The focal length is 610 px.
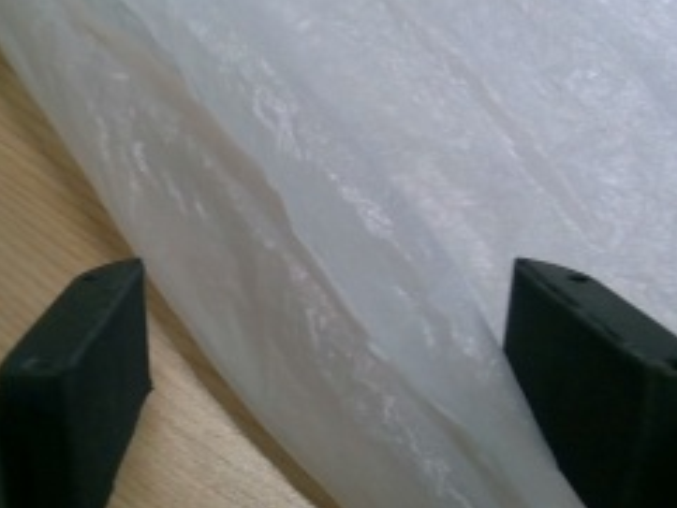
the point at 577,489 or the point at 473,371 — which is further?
the point at 473,371

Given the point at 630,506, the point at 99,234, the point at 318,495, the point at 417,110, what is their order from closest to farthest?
the point at 630,506 → the point at 318,495 → the point at 99,234 → the point at 417,110

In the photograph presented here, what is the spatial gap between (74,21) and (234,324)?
3.56 inches

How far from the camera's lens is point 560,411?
3.43 inches

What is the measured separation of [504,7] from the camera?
0.179 m

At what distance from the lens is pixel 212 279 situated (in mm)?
122

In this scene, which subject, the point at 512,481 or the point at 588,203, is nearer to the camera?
the point at 512,481

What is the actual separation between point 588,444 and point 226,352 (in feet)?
0.208

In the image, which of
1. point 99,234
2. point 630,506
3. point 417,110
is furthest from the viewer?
point 417,110

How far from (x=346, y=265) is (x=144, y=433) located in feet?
0.171

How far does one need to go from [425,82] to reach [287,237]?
0.059 m

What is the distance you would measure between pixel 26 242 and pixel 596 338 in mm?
107

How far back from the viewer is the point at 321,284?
125mm

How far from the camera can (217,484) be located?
10.3 centimetres

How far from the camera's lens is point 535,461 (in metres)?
0.091

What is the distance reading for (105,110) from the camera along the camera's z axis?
138 mm

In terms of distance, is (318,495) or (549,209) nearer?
(318,495)

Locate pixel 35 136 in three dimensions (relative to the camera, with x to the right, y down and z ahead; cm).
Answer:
(-7.1, -2.8, 13.7)

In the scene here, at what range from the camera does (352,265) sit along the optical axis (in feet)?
0.421

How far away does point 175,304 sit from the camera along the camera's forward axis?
119 mm

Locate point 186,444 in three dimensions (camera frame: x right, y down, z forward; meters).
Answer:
(-0.027, 0.034, 0.105)

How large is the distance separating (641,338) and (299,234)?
7.1 centimetres

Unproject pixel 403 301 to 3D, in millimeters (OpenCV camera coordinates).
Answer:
(13, 10, 125)
